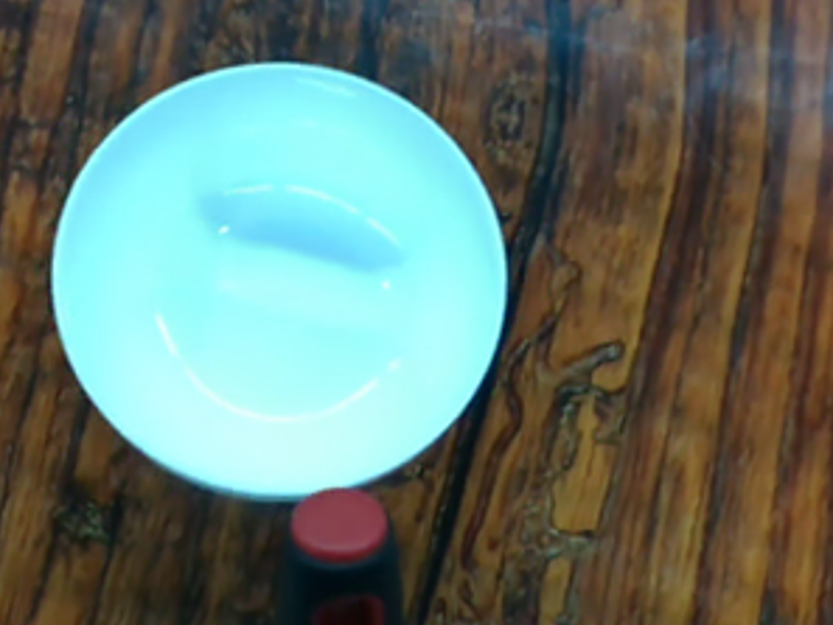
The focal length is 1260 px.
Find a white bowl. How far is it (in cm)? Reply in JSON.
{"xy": [279, 256], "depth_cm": 49.7}
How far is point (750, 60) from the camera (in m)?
0.548
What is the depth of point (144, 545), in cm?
48.1
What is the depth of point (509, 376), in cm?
50.8
